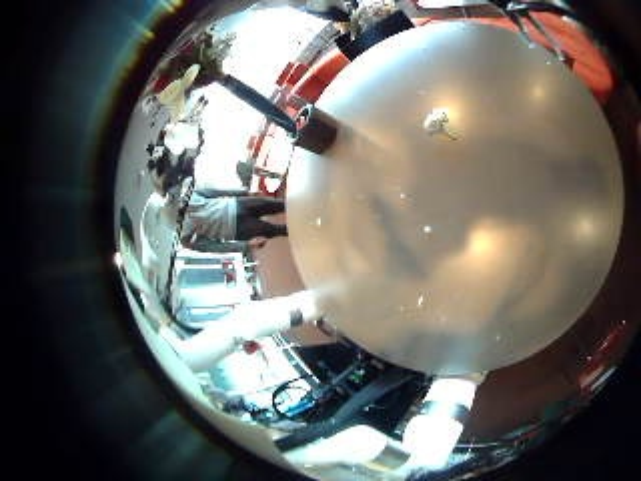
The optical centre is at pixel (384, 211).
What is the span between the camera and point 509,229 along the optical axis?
15.9 centimetres

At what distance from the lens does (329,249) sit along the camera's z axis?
1.127 ft

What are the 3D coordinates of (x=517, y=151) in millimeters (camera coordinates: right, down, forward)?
(183, -84, 155)

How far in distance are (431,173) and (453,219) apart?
0.078 metres

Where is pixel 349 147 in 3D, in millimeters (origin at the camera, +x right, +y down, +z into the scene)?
(-84, -152, 332)

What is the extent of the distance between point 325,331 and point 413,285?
48.4 cm

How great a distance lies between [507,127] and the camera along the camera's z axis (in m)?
0.160

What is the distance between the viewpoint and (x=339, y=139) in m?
0.356

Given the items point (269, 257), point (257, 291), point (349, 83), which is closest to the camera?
point (349, 83)

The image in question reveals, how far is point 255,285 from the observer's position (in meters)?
3.072

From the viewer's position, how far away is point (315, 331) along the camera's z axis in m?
1.579

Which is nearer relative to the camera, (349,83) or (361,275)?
(361,275)

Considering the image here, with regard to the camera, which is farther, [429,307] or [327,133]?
[327,133]

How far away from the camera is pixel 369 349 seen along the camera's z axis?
263 millimetres

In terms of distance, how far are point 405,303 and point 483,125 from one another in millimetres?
313

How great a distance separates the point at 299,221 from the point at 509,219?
0.513 meters

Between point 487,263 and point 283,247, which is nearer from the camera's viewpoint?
point 487,263

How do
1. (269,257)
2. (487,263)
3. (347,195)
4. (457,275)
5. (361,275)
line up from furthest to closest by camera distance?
1. (269,257)
2. (347,195)
3. (361,275)
4. (457,275)
5. (487,263)

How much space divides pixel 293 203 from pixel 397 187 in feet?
1.306

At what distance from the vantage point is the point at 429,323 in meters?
0.204

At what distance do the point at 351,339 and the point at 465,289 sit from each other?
0.304m

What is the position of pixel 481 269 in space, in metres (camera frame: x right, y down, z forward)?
(0.131, 0.078, 0.175)

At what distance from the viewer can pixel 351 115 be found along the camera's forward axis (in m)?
0.342
